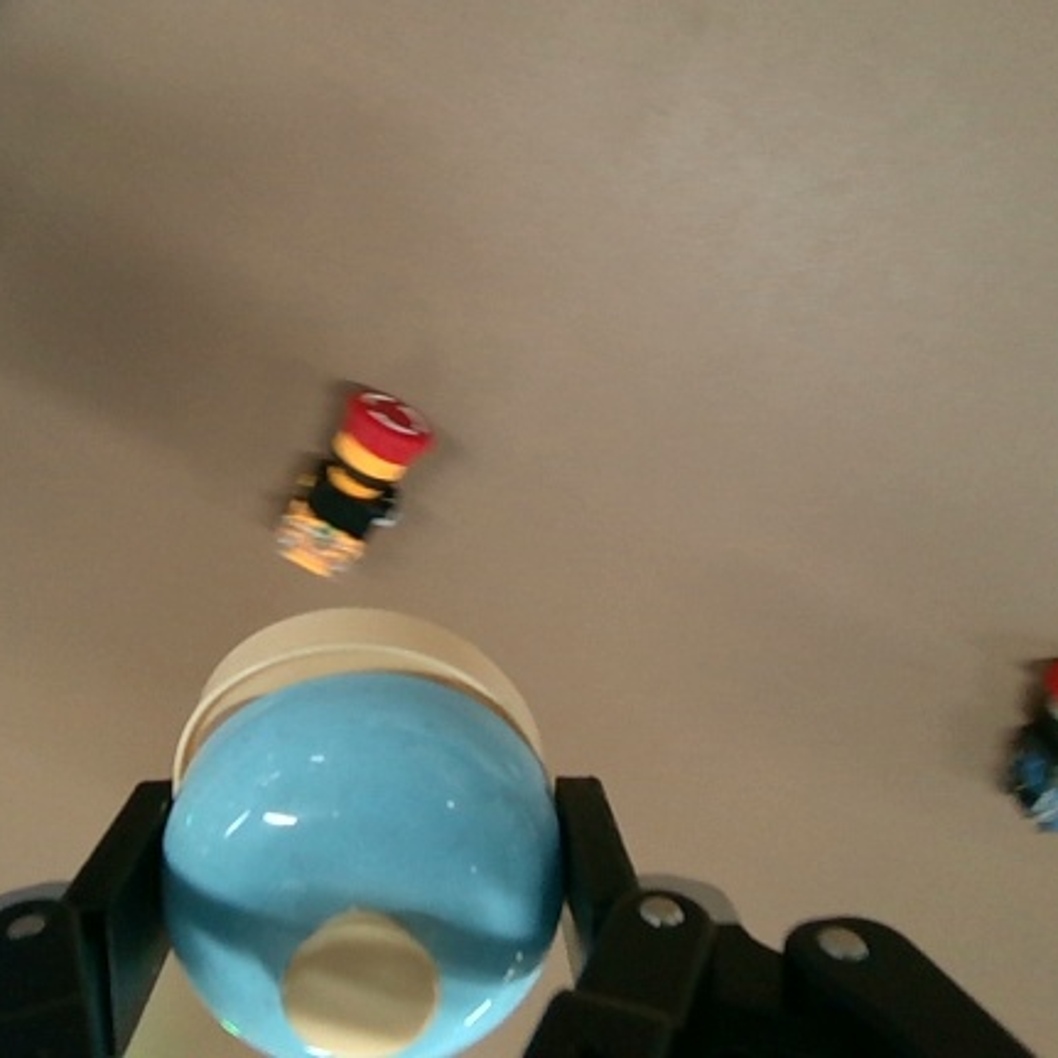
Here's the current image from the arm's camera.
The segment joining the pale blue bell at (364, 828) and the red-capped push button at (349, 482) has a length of 28 cm.
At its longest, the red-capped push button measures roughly 8 cm.
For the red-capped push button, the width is 4 cm.
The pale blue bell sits 12 cm from the camera.
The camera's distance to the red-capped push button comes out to 39 cm.
